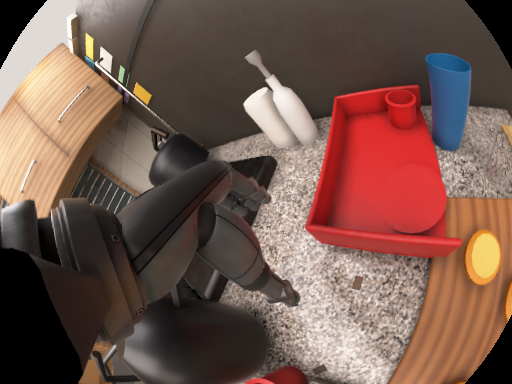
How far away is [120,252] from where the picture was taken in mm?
43

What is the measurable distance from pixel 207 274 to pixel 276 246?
208 millimetres

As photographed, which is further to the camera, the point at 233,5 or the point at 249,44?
the point at 249,44

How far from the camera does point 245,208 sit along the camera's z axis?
0.246m

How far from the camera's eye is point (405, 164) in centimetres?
26.2

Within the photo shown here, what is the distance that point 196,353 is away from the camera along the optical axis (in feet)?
0.486

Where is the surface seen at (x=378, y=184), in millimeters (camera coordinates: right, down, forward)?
(253, -15, 290)

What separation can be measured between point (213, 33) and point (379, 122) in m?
0.571

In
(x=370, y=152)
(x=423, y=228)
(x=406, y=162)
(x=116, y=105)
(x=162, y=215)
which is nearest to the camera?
(x=162, y=215)

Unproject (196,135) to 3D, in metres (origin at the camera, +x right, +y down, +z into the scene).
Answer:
(-0.378, -0.359, 1.000)

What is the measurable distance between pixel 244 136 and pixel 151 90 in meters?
0.611

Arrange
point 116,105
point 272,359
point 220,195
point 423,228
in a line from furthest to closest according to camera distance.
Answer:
point 116,105
point 272,359
point 423,228
point 220,195

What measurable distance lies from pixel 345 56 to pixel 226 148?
737mm

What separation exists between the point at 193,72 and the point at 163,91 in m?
0.280

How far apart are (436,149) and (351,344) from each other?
1.464 ft

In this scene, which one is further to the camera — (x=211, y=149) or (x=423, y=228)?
(x=211, y=149)

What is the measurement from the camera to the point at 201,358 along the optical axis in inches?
5.75

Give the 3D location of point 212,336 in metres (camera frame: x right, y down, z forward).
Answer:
(-0.065, 0.216, 0.185)

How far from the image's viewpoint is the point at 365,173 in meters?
0.322

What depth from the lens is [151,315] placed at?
169 millimetres

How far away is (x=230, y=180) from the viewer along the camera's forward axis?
0.426 feet

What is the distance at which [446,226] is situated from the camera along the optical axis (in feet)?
0.513

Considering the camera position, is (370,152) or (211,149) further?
(211,149)
